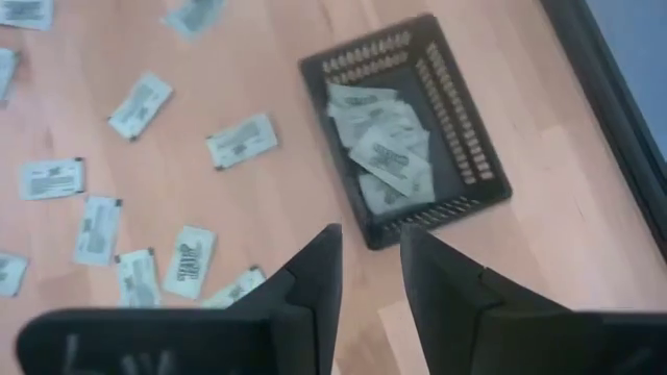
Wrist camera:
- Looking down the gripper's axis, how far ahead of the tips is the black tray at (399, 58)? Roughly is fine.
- about 0.22 m
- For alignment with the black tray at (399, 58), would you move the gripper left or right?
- right
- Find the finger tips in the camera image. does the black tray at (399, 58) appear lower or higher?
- higher
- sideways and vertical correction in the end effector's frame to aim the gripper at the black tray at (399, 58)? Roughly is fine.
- right 0.05 m, then up 0.06 m
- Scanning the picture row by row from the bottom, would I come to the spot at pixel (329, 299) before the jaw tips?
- yes
